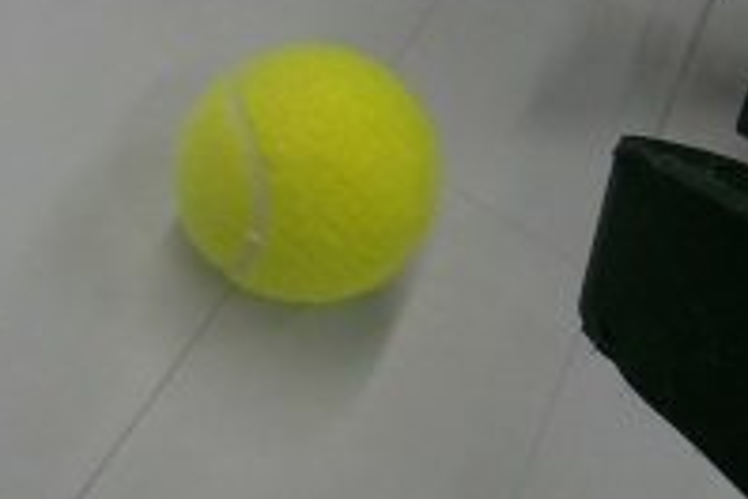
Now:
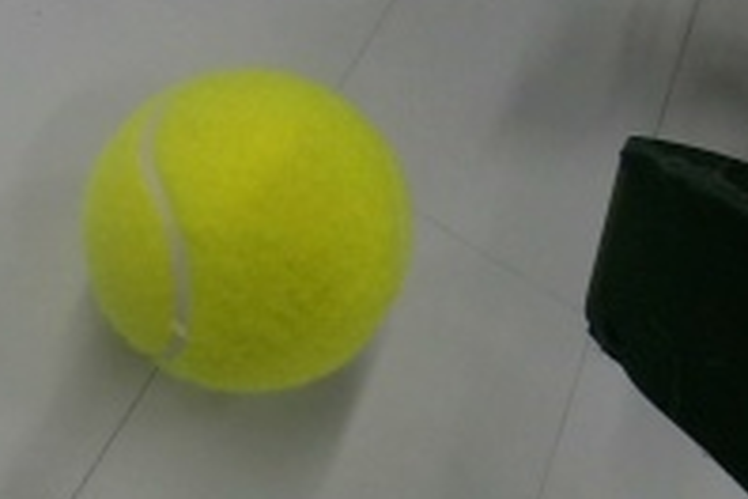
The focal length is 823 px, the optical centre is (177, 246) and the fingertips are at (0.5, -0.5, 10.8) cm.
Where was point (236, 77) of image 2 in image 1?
[303, 44]
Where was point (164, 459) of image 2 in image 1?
[233, 364]
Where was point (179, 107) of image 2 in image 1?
[259, 65]
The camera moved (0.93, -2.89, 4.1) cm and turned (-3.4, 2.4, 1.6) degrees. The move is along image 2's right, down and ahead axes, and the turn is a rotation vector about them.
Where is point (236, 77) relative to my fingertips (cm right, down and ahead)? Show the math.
Match in image 1: (303, 44)
Lens distortion: small
Corrected for the turn = (303, 44) rotated by (3.4, -2.4, -1.6) degrees = (263, -10)
Shift in y = -10 - 77 = -87 px
Pixels from centre = -10 - 246 = -256 px
Depth = (focal length * move down - pixels from centre * move ahead) / shift = (823 * (-2.89) - (-256) * 4.1) / (-87) = (-2378.47 - (-1049.6)) / (-87) = -1328.87 / (-87) = 15.3 cm
Right of the camera = (x - centre x) * depth / focal length = (236 - 177) * 15.3 / 823 = 1.1 cm
Down from the camera = (y - centre y) * depth / focal length = (77 - 246) * 15.3 / 823 = -3.1 cm
Offset = (right, down, depth) - fingertips = (1.1, -3.1, 15.3) - (0.5, -0.5, 10.8) = (0.6, -2.6, 4.5) cm
Between the fingers? no
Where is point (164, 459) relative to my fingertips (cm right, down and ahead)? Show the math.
Match in image 1: (233, 364)
Lens distortion: small
Corrected for the turn = (233, 364) rotated by (3.4, -2.4, -1.6) degrees = (201, 313)
Shift in y = 313 - 459 = -146 px
Pixels from centre = 313 - 246 = 67 px
Depth = (focal length * move down - pixels from centre * move ahead) / shift = (823 * (-2.89) - 67 * 4.1) / (-146) = (-2378.47 - 274.7) / (-146) = -2653.17 / (-146) = 18.2 cm
Right of the camera = (x - centre x) * depth / focal length = (164 - 177) * 18.2 / 823 = -0.3 cm
Down from the camera = (y - centre y) * depth / focal length = (459 - 246) * 18.2 / 823 = 4.7 cm
Offset = (right, down, depth) - fingertips = (-0.3, 4.7, 18.2) - (0.5, -0.5, 10.8) = (-0.8, 5.2, 7.4) cm
Between the fingers? no
